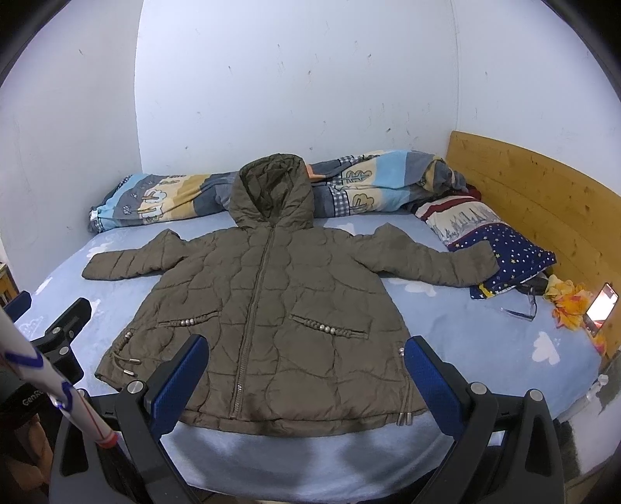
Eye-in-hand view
Prompt: Is it more than 0.8m from the camera to the blue cloud-print sheet seen at x=484, y=341?
Response: no

Prompt: So is the spot at pixel x=434, y=170 further from the camera than 1m, would you say?
Response: no

Prompt: Camera distance of the quilted olive jacket seen at x=271, y=302, in m? A rough figure will do. Tell me briefly.
Response: About 0.44m from the camera.

